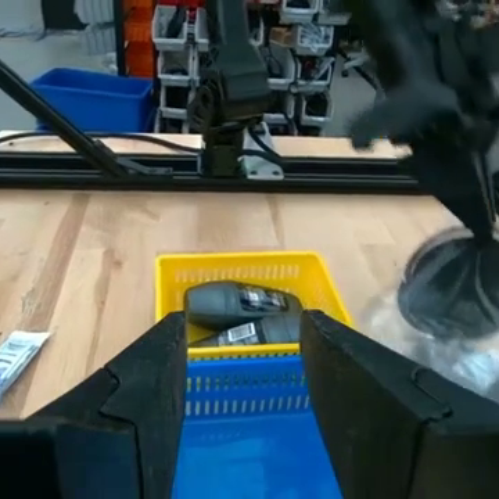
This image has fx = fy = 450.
Sideways, where's the yellow bin at <290, 270> compared to the fingertips? Roughly is fine.

0.07m right

How much further along its pointing direction must the tool tip go to reach the level of the yellow bin at <290, 270>? Roughly is fine.

0.29m

